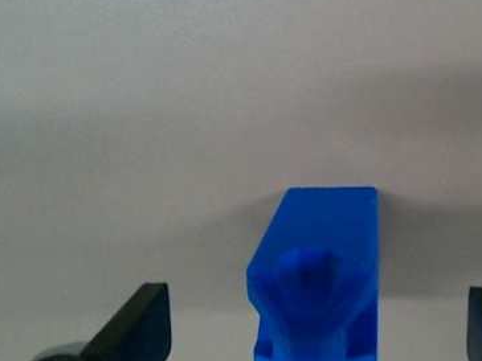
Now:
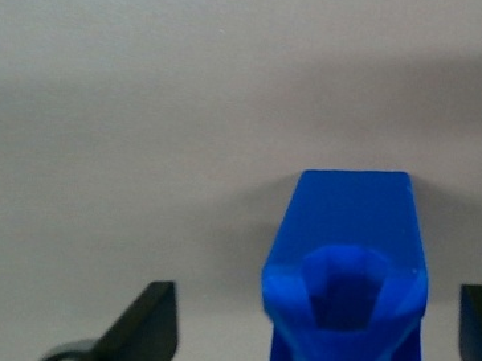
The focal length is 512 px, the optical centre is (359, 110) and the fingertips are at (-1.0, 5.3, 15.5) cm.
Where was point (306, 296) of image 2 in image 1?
[281, 288]
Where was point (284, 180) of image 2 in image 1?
[272, 196]
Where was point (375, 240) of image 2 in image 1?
[337, 242]
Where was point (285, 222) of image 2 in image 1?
[268, 231]
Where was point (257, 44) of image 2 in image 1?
[246, 79]
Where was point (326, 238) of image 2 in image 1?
[299, 242]
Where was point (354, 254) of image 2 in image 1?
[320, 253]
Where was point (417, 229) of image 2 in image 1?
[375, 233]
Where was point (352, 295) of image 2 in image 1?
[319, 286]
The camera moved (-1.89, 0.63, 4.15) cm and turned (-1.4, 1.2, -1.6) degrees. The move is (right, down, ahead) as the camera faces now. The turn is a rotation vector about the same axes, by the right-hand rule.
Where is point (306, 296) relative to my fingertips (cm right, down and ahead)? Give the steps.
Match in image 1: (281, 288)
Lens distortion: small
With the camera's turn undone = (281, 288) rotated by (1.4, -1.2, 1.6) degrees = (266, 272)
Disparity in x = 266 − 306 = -40 px
Pixels from centre = 266 − 359 = -93 px
Depth = (focal length × move right − pixels from centre × move ahead) / disparity = (512 × (-1.89) − (-93) × 4.15) / (-40) = (-967.68 − (-385.95)) / (-40) = -581.73 / (-40) = 14.5 cm
Right of the camera = (x − centre x) × depth / focal length = (306 − 359) × 14.5 / 512 = -1.5 cm
Down from the camera = (y − centre y) × depth / focal length = (296 − 110) × 14.5 / 512 = 5.3 cm
From the fingertips = (right, down, depth) − fingertips = (-1.5, 5.3, 14.5) − (-1.0, 5.3, 15.5) = (-0.5, 0.0, -1.0) cm
Between the fingers? yes
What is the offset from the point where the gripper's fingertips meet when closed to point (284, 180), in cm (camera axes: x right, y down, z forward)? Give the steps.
Match in image 1: (272, 196)
Lens distortion: small
With the camera's turn undone = (272, 196) rotated by (1.4, -1.2, 1.6) degrees = (259, 181)
Disparity in x = 259 − 284 = -25 px
Pixels from centre = 259 − 359 = -100 px
Depth = (focal length × move right − pixels from centre × move ahead) / disparity = (512 × (-1.89) − (-100) × 4.15) / (-25) = (-967.68 − (-415)) / (-25) = -552.68 / (-25) = 22.1 cm
Right of the camera = (x − centre x) × depth / focal length = (284 − 359) × 22.1 / 512 = -3.2 cm
Down from the camera = (y − centre y) × depth / focal length = (180 − 110) × 22.1 / 512 = 3.0 cm
From the fingertips = (right, down, depth) − fingertips = (-3.2, 3.0, 22.1) − (-1.0, 5.3, 15.5) = (-2.2, -2.3, 6.6) cm
Between the fingers? no
